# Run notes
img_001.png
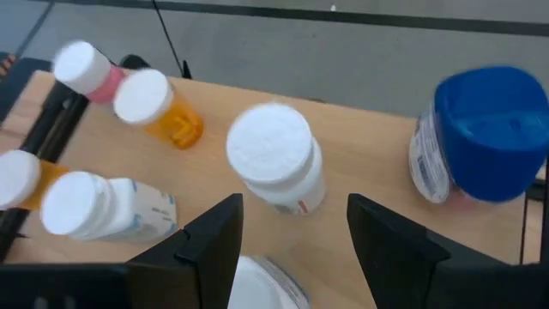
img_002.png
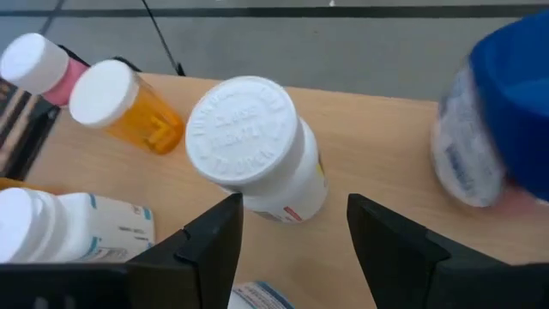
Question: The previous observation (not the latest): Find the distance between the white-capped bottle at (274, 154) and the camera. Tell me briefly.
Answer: 0.138 m, roughly.

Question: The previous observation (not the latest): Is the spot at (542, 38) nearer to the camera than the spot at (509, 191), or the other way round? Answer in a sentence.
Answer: Pretty sure it's the spot at (509, 191).

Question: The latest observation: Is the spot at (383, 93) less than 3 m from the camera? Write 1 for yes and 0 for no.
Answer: 1

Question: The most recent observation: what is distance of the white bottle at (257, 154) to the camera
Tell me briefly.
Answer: 0.098 m, roughly.

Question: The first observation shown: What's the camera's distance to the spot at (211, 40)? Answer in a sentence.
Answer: The camera is 1.577 m from the spot at (211, 40).

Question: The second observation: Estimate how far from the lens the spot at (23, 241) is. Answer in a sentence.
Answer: I'd estimate 0.126 m.

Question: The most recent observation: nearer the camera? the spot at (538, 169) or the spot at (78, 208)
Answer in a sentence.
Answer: The spot at (538, 169) is nearer the lens.

